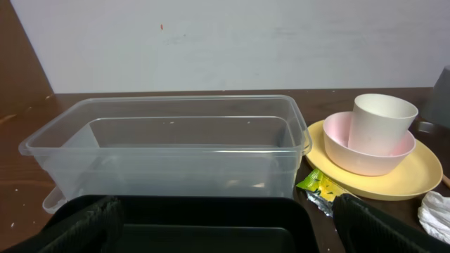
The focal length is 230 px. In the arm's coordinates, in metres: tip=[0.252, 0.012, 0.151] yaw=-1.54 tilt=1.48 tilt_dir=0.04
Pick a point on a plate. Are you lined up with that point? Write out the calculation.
Plate: pixel (415, 178)
Where the gripper would land if lowered straight down: below the picture
Gap right in the picture: about 0.252 m
Gap up in the picture: about 0.162 m
Picture right, in the arm's axes = (cos(yaw), sin(yaw)) = (cos(-1.54), sin(-1.54)) = (0.031, -1.000)
Picture up, in the arm's axes = (-sin(yaw), cos(yaw)) = (1.000, 0.031)
Move = gap right * picture right + gap up * picture up = 0.252 * (0.031, -1.000) + 0.162 * (1.000, 0.031) = (0.170, -0.247) m
Goal = tip + move = (0.252, 0.012) + (0.170, -0.247) = (0.422, -0.235) m
Length of the move = sqrt(0.170^2 + (-0.247)^2) = 0.300 m
Lined up (within 0.02 m)? 0.300 >= 0.02, so no
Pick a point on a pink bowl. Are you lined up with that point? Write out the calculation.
Pink bowl: pixel (361, 164)
Where the gripper would land if lowered straight down: below the picture
Gap right in the picture: about 0.179 m
Gap up in the picture: about 0.172 m
Picture right, in the arm's axes = (cos(yaw), sin(yaw)) = (cos(-1.54), sin(-1.54)) = (0.031, -1.000)
Picture up, in the arm's axes = (-sin(yaw), cos(yaw)) = (1.000, 0.031)
Move = gap right * picture right + gap up * picture up = 0.179 * (0.031, -1.000) + 0.172 * (1.000, 0.031) = (0.178, -0.174) m
Goal = tip + move = (0.252, 0.012) + (0.178, -0.174) = (0.430, -0.162) m
Length of the move = sqrt(0.178^2 + (-0.174)^2) = 0.249 m
Lined up (within 0.02 m)? 0.249 >= 0.02, so no
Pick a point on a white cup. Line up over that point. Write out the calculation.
White cup: pixel (370, 122)
Where the gripper would land if lowered straight down: below the picture
Gap right in the picture: about 0.189 m
Gap up in the picture: about 0.196 m
Picture right, in the arm's axes = (cos(yaw), sin(yaw)) = (cos(-1.54), sin(-1.54)) = (0.031, -1.000)
Picture up, in the arm's axes = (-sin(yaw), cos(yaw)) = (1.000, 0.031)
Move = gap right * picture right + gap up * picture up = 0.189 * (0.031, -1.000) + 0.196 * (1.000, 0.031) = (0.202, -0.183) m
Goal = tip + move = (0.252, 0.012) + (0.202, -0.183) = (0.454, -0.171) m
Length of the move = sqrt(0.202^2 + (-0.183)^2) = 0.273 m
Already lined up (within 0.02 m)? 0.273 >= 0.02, so no
